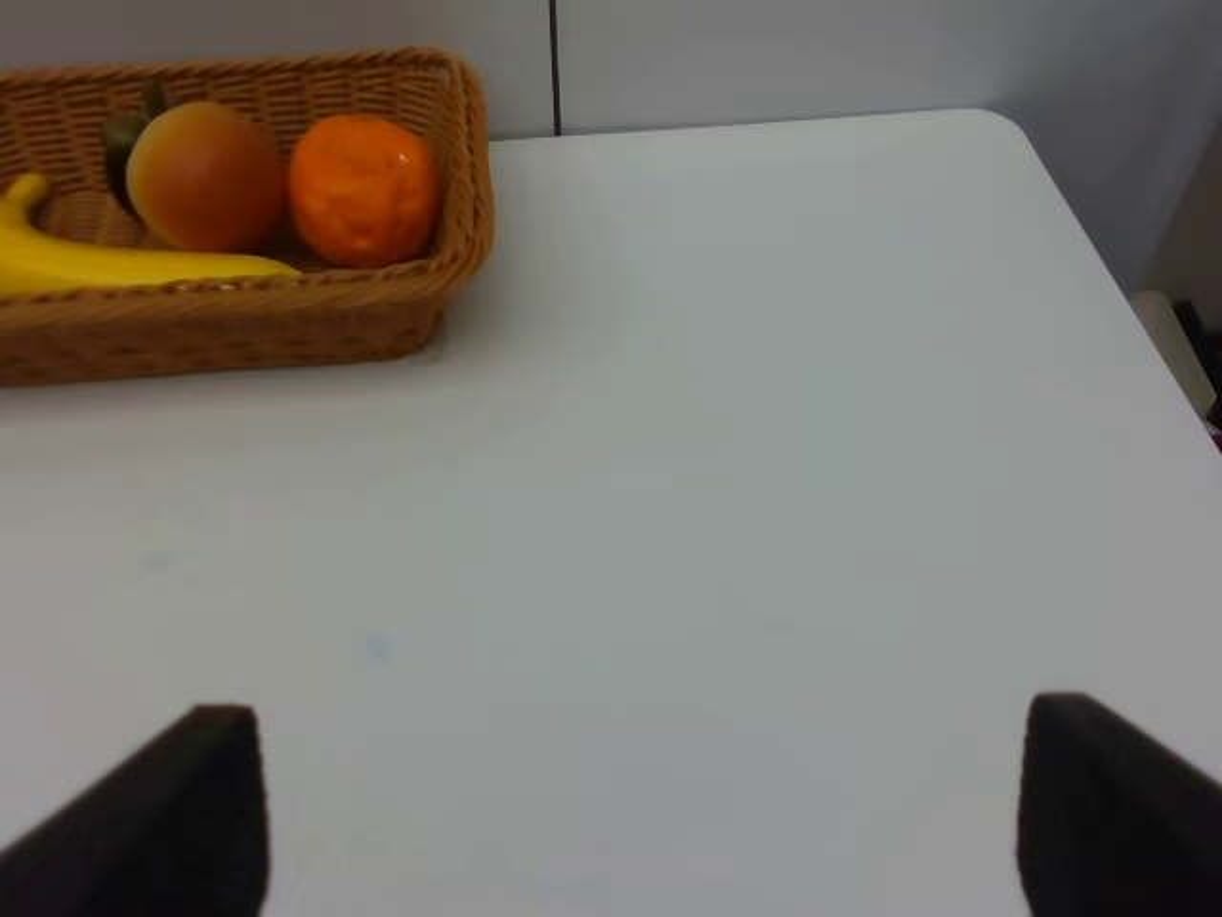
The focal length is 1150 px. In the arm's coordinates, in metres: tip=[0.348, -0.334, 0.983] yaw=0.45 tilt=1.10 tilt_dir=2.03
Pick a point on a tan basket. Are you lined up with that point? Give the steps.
Tan basket: pixel (249, 325)
Going straight down, the gripper lands: below the picture
Error right in the picture ~ -0.153 m
Error up in the picture ~ 0.296 m
Picture right, in the arm's axes = (cos(yaw), sin(yaw)) = (cos(0.45), sin(0.45)) = (0.900, 0.435)
Picture up, in the arm's axes = (-sin(yaw), cos(yaw)) = (-0.435, 0.900)
Move = error right * picture right + error up * picture up = -0.153 * (0.900, 0.435) + 0.296 * (-0.435, 0.900) = (-0.266, 0.200) m
New position = tip + move = (0.348, -0.334) + (-0.266, 0.200) = (0.082, -0.134) m
Length of the move = sqrt((-0.266)**2 + 0.200**2) = 0.333 m
Lined up (within 0.02 m)? 0.333 >= 0.02, so no
